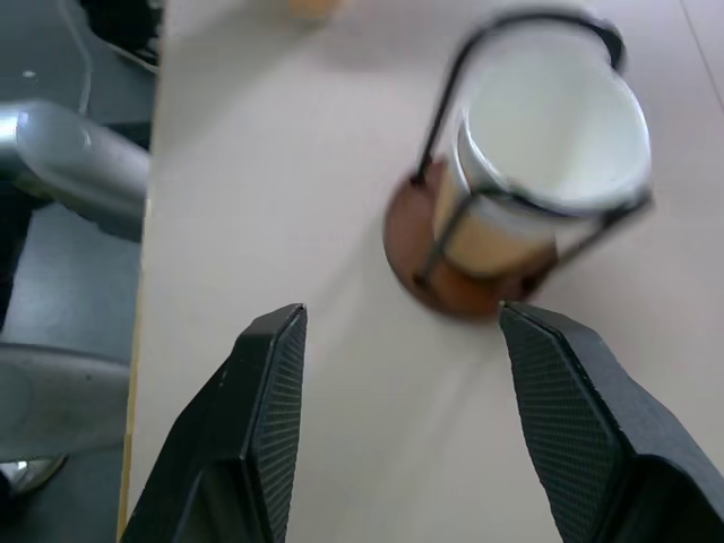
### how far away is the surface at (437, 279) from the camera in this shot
~0.261 m

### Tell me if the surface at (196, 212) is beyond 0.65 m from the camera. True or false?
False

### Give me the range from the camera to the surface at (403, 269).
~0.264 m

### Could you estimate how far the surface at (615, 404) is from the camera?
~0.063 m

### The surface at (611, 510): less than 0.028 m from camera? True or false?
False

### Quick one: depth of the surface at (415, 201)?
~0.278 m

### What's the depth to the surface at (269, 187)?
~0.281 m

